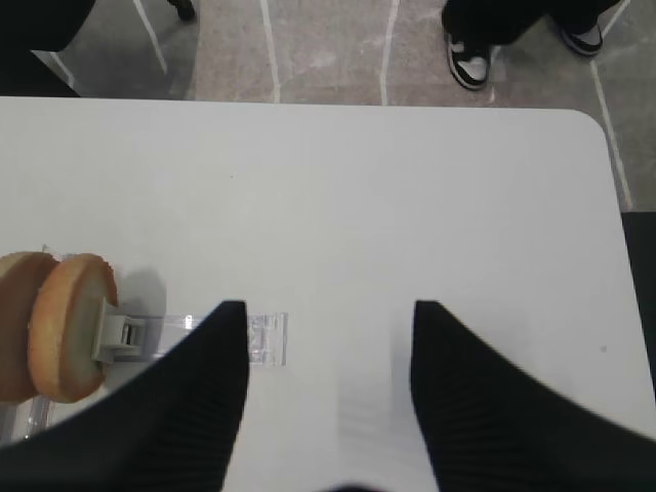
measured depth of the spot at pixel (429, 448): 107 mm
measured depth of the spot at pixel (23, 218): 408 mm
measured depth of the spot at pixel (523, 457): 60 mm
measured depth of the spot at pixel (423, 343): 108 mm
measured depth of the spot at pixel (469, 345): 94 mm
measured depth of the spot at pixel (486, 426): 73 mm
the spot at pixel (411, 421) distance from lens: 357 mm
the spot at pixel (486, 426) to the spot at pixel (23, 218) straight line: 433 mm
